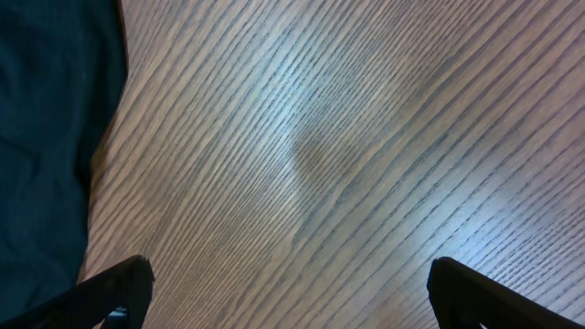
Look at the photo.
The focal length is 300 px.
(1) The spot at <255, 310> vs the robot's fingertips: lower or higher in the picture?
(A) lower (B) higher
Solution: (A)
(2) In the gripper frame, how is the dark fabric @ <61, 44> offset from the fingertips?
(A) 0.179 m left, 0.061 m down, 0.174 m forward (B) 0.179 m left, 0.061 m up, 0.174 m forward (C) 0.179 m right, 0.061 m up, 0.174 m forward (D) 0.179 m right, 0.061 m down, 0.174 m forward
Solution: (B)
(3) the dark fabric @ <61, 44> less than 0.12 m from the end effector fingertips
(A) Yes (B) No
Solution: (B)
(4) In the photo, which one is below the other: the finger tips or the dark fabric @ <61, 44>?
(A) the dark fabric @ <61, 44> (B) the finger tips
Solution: (B)
